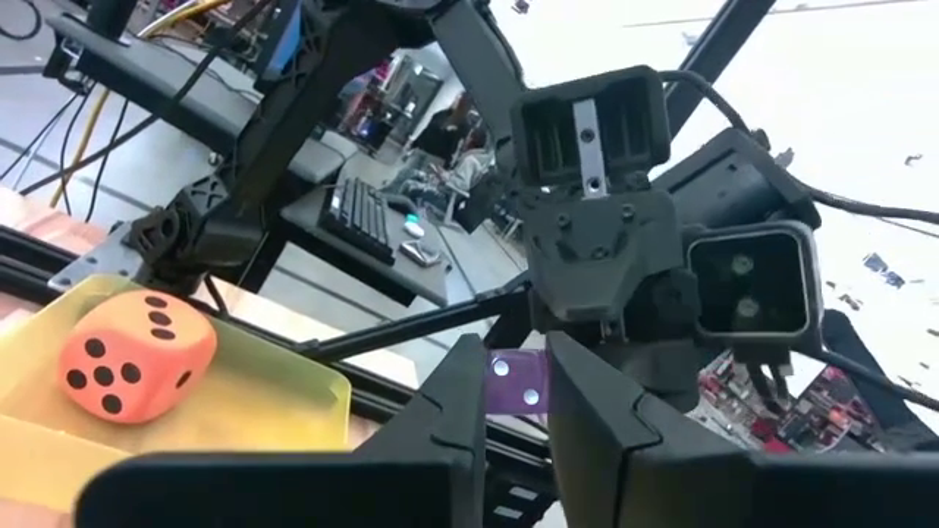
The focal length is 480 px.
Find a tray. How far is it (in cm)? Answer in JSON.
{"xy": [266, 404], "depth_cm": 49.4}
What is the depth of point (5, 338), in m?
0.315
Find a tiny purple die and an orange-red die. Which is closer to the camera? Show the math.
Tiny purple die: pixel (517, 376), depth: about 10.0 cm
Orange-red die: pixel (141, 343), depth: about 36.1 cm
Comparison: 10.0 < 36.1
Closer: tiny purple die
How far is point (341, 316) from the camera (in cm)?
253.9
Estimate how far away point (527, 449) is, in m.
0.710
